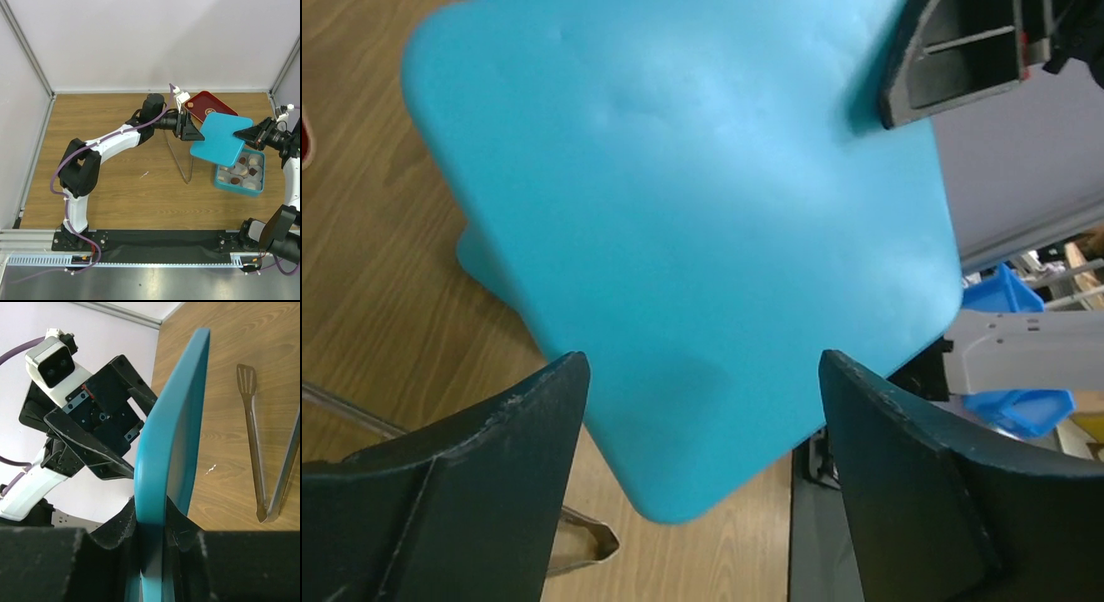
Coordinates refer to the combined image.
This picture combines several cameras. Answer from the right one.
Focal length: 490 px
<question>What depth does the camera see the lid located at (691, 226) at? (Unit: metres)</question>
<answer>The camera is separated from the lid located at (691, 226) by 0.161 m.</answer>
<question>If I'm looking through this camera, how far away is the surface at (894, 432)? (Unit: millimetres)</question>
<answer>In this image, the depth of the surface at (894, 432) is roughly 91 mm.</answer>
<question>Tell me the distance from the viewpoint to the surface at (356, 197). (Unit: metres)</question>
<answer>From where the picture was taken, the surface at (356, 197) is about 0.303 m away.</answer>
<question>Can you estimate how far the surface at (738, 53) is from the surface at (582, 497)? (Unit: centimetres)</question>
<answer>Measured in 3D, the distance from the surface at (582, 497) to the surface at (738, 53) is 28.5 cm.</answer>
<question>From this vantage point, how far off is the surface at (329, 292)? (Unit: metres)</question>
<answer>The estimated depth of the surface at (329, 292) from the camera is 0.276 m.</answer>
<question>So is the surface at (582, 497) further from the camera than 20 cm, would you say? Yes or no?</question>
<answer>yes</answer>
